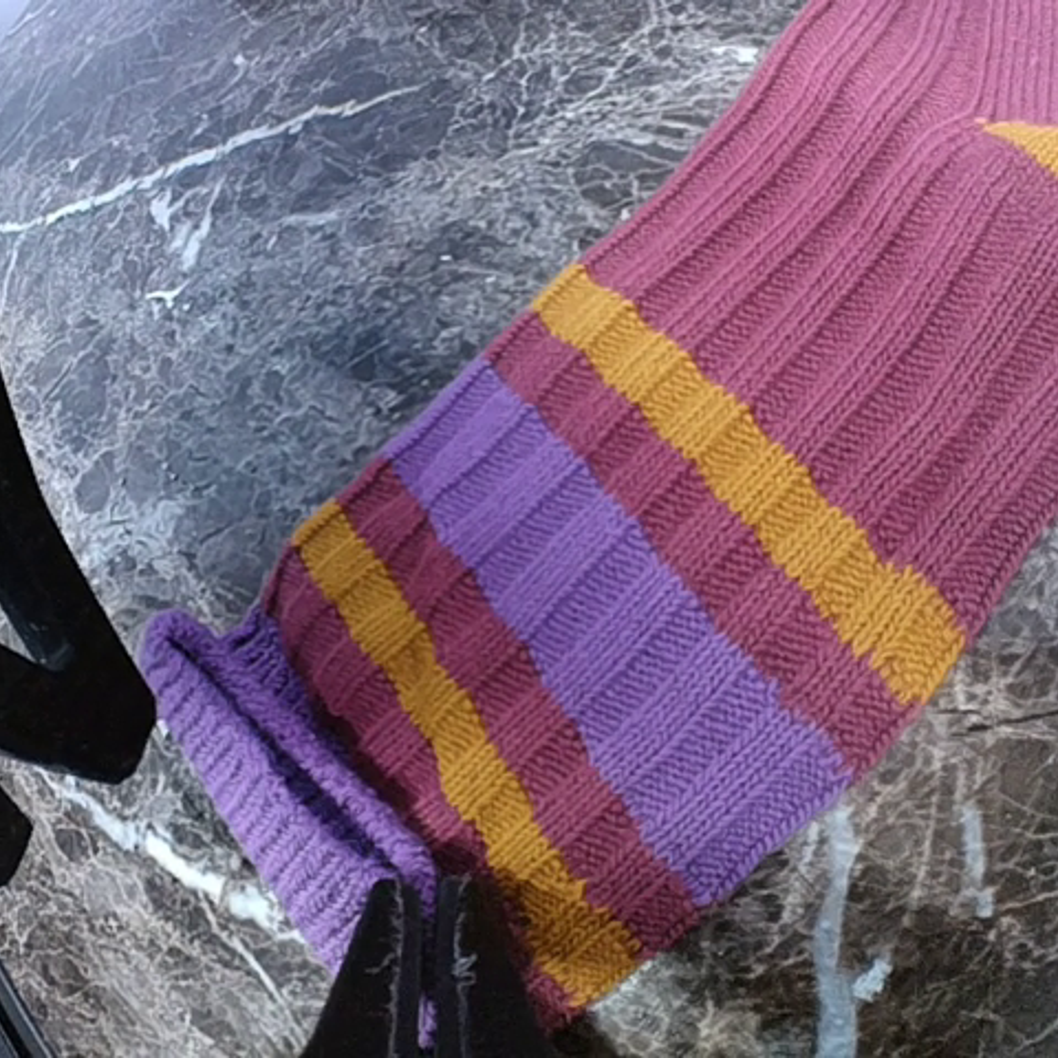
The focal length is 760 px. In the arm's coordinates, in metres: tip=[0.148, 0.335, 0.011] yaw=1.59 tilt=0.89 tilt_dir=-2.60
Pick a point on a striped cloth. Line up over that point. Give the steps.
Striped cloth: at (649, 589)
Spot straight below the gripper: (427, 914)
Error right in the image ≈ 0.032 m
Error up in the image ≈ 0.041 m
Image right, in the arm's axes = (cos(yaw), sin(yaw)) = (cos(1.59), sin(1.59)) = (-0.019, 1.000)
Image up, in the arm's axes = (-sin(yaw), cos(yaw)) = (-1.000, -0.019)
Move = error right × image right + error up × image up = 0.032 × (-0.019, 1.000) + 0.041 × (-1.000, -0.019) = (-0.042, 0.031) m
Goal = tip + move = (0.148, 0.335) + (-0.042, 0.031) = (0.106, 0.366) m
Length of the move = √((-0.042)² + 0.031²) = 0.052 m
Already lined up (within 0.02 m)? 0.052 ≥ 0.02, so no
